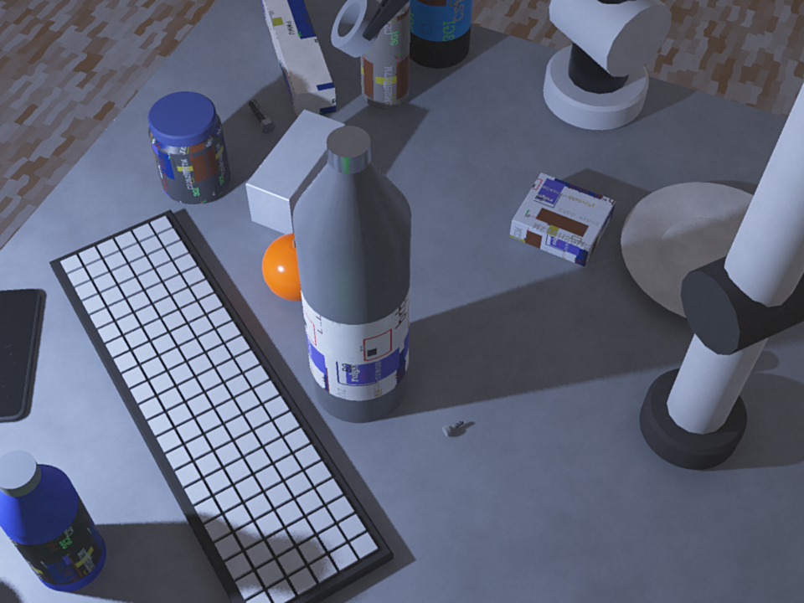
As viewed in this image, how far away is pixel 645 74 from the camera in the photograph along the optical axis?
1160 mm

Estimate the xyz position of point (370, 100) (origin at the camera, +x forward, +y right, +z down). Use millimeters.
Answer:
(1167, -35, -223)

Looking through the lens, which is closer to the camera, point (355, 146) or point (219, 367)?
point (355, 146)

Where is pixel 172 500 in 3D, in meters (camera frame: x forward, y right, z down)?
(0.896, -0.196, 0.170)

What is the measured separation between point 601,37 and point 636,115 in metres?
0.132

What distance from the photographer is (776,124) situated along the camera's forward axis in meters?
1.165

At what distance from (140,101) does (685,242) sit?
614mm

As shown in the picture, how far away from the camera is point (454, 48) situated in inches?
47.13

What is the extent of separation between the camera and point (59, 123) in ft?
6.834

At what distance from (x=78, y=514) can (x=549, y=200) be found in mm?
544

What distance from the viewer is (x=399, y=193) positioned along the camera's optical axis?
0.773 m

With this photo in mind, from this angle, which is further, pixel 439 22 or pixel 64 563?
pixel 439 22

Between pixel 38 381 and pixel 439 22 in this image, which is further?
pixel 439 22

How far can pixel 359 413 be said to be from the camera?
3.038ft

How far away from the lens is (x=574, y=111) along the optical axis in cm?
114.1

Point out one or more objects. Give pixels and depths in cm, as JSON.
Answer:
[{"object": "jar", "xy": [188, 147], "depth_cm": 102.3}, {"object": "bolt", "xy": [261, 117], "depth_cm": 114.9}]

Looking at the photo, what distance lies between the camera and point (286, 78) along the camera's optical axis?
1176 millimetres

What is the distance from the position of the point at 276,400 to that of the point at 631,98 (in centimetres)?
51.5
